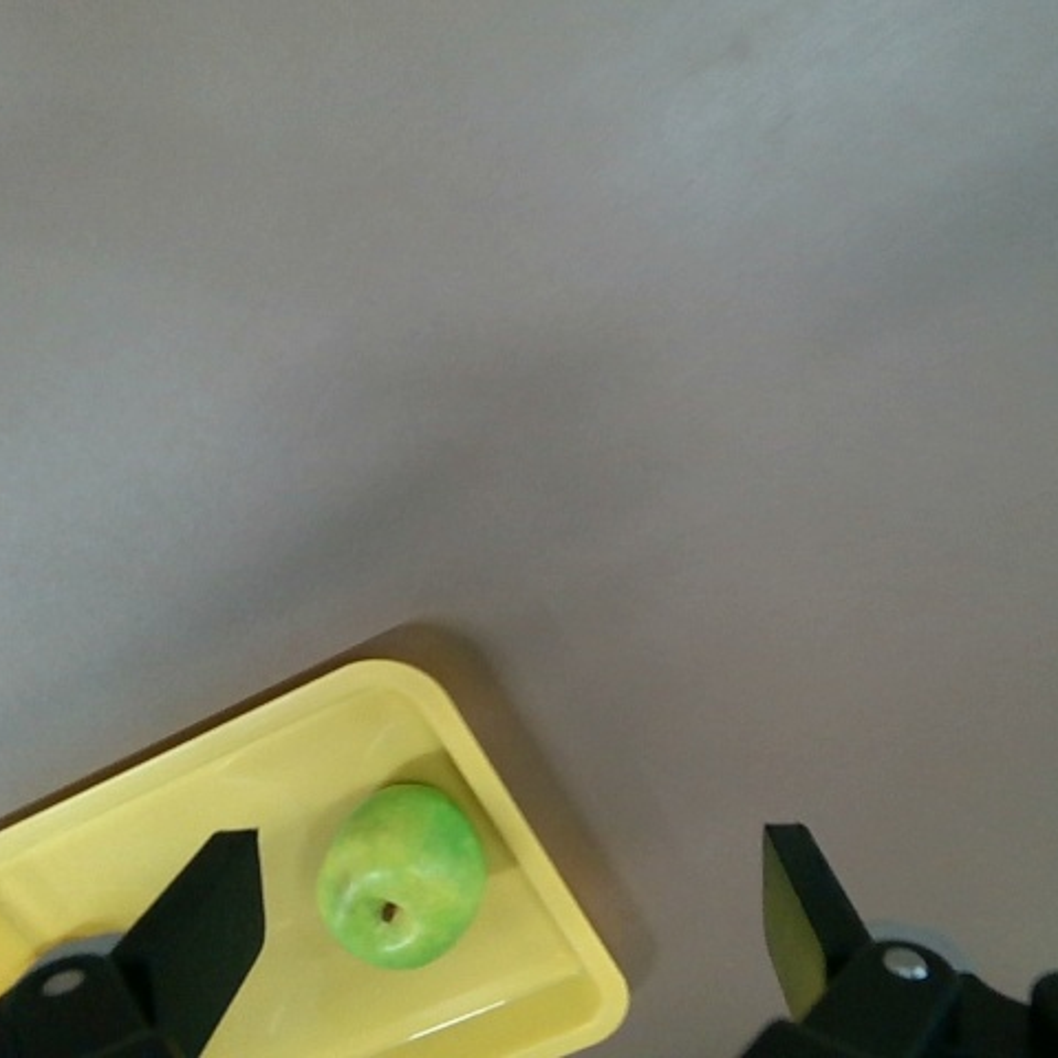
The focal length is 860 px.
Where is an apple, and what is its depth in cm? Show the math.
Pixel: (400, 878)
Opposite edges: (341, 941), (467, 815)
Span in the image = √((467 - 341)² + (941 - 815)²) = 178 px
True span ≈ 8.1 cm
Depth = focal length · true span / span in the image = 860 · 8.1 / 178 = 39.1 cm
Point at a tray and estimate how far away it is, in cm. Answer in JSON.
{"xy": [124, 834], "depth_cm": 45.9}
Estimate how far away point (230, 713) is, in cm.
44.2
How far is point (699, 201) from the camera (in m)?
0.362
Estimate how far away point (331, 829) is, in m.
0.459
